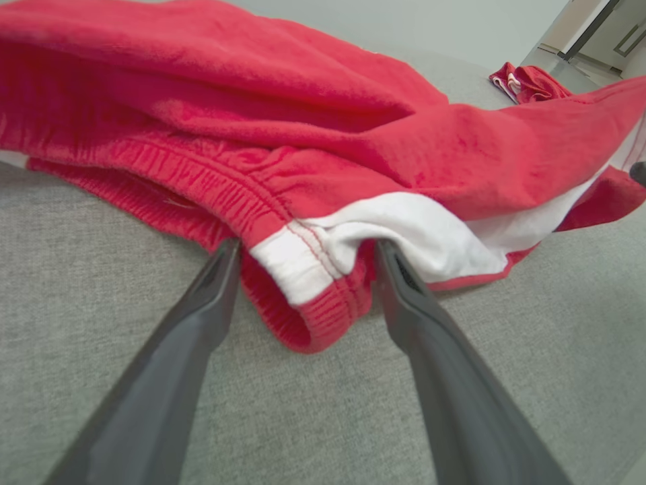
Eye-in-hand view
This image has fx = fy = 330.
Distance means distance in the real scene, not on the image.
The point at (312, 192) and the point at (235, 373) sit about 2.7 inches from each other.
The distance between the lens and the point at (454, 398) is 2.6 inches.
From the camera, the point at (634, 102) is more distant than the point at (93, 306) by 2.4 inches.
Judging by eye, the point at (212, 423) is 4.1 inches from the camera.
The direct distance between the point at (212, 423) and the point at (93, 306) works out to 2.2 inches.
